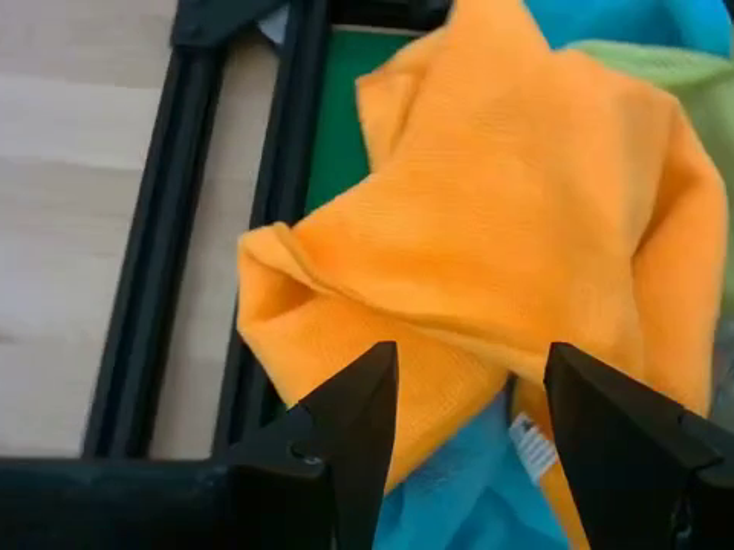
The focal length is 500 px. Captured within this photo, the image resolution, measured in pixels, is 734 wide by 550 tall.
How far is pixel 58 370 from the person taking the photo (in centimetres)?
24.5

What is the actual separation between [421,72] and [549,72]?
86 millimetres

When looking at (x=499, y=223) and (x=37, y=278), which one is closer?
(x=499, y=223)

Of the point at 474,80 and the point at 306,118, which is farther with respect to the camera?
the point at 306,118

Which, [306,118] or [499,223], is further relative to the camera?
[306,118]

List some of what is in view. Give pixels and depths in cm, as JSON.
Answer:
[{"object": "loose orange towel", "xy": [500, 229], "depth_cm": 15.2}]

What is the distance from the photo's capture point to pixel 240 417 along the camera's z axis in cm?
21.9

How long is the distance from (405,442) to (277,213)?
0.131m

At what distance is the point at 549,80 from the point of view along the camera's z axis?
155mm

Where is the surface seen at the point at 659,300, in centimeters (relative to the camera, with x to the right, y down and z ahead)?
(8.9, 0.8, 14.2)

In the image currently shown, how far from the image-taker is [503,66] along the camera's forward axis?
0.170 meters

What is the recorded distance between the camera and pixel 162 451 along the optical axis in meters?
0.234

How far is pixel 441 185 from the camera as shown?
17.3 centimetres

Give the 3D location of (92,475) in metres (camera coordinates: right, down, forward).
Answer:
(-0.019, 0.014, 0.037)

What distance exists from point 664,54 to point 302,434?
19.3 centimetres

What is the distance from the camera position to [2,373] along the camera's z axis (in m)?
0.248

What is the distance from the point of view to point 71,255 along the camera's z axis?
255mm

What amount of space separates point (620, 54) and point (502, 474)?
16.6 cm
